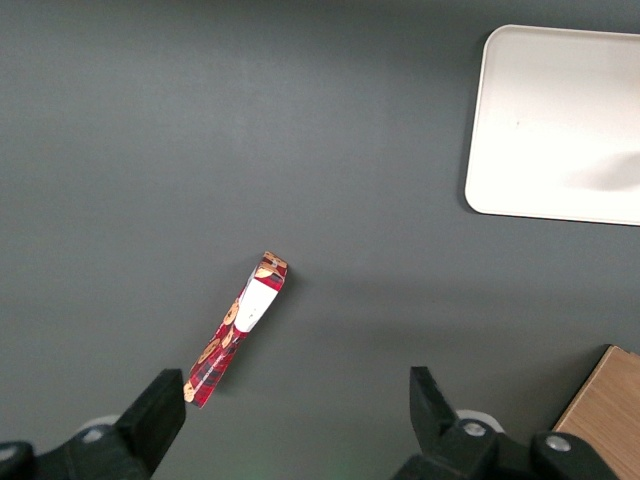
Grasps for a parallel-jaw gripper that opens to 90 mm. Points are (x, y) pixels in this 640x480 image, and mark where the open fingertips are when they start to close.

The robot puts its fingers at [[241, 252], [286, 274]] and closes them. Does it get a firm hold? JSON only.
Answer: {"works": false, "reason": "off_balance"}

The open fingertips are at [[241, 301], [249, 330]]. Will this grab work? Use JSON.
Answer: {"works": false, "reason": "too_narrow"}

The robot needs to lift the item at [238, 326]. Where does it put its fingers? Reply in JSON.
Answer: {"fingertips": [[220, 320], [242, 362]]}

